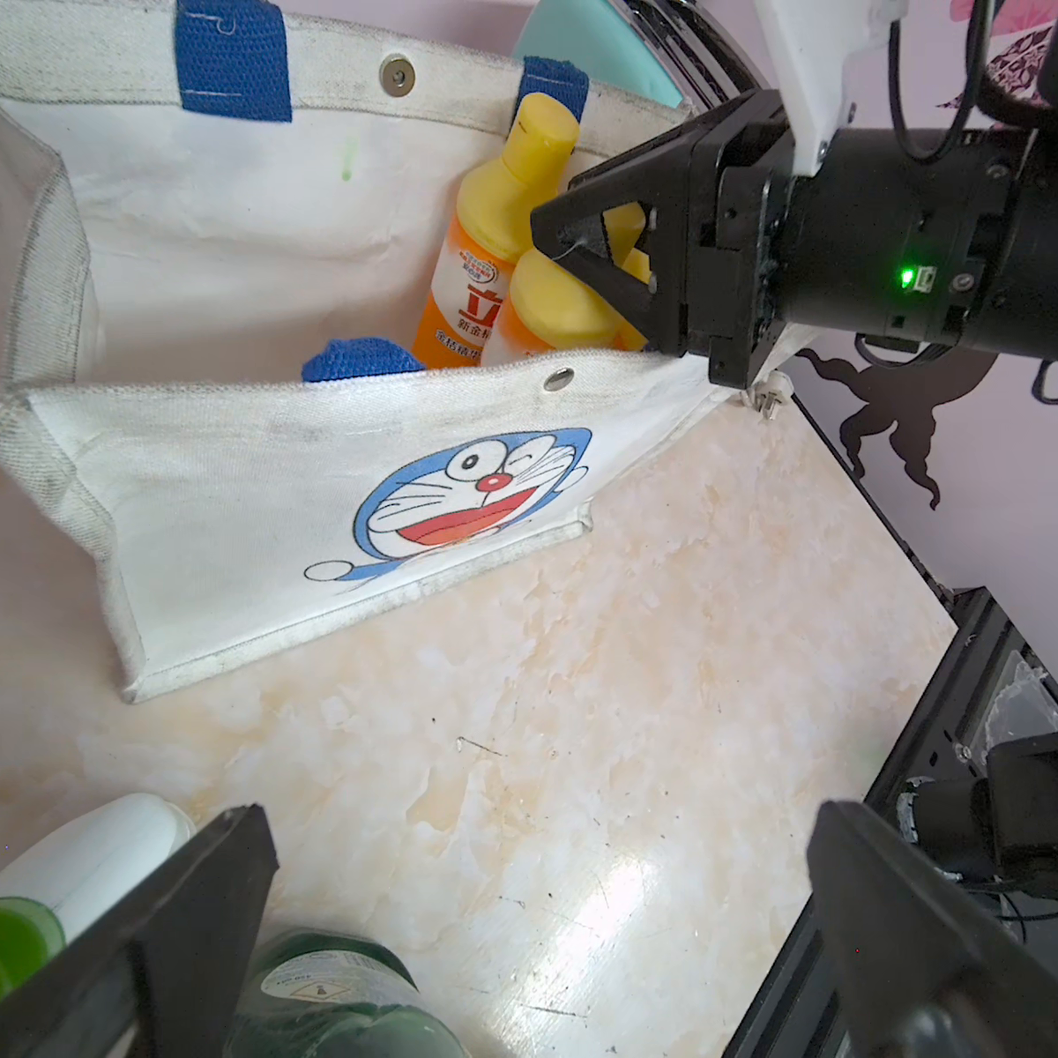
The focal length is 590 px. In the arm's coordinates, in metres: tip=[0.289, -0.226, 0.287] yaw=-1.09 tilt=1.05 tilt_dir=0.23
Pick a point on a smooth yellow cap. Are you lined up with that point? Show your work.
Smooth yellow cap: at (544, 126)
Where the gripper would land, going straight down: (326, 865)
Gap right in the image ≈ 0.017 m
Gap up in the image ≈ 0.253 m
Image right, in the arm's axes = (cos(yaw), sin(yaw)) = (cos(-1.09), sin(-1.09)) = (0.462, -0.887)
Image up, in the arm's axes = (-sin(yaw), cos(yaw)) = (0.887, 0.462)
Move = gap right · image right + gap up · image up = 0.017 · (0.462, -0.887) + 0.253 · (0.887, 0.462) = (0.232, 0.102) m
New position = tip + move = (0.289, -0.226) + (0.232, 0.102) = (0.521, -0.124) m
Distance to move = √(0.232² + 0.102²) = 0.253 m
Lined up (within 0.02 m)? 0.253 ≥ 0.02, so no
